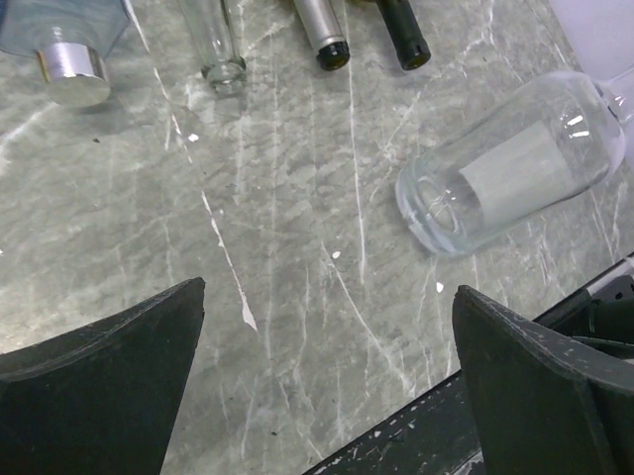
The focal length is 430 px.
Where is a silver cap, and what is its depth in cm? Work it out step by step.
Position in the image: (72, 66)
Endpoints: (47, 82), (103, 65)
Span in pixels = √((103 - 47)² + (82 - 65)²) = 59 px
Real span ≈ 3.2 cm
Depth = focal length × real span / span in pixels = 430 × 3.2 / 59 = 23.3 cm
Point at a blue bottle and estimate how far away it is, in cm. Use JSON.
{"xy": [63, 32], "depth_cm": 24.1}
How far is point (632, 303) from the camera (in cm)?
42.4
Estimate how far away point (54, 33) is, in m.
0.239
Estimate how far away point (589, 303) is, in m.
0.471
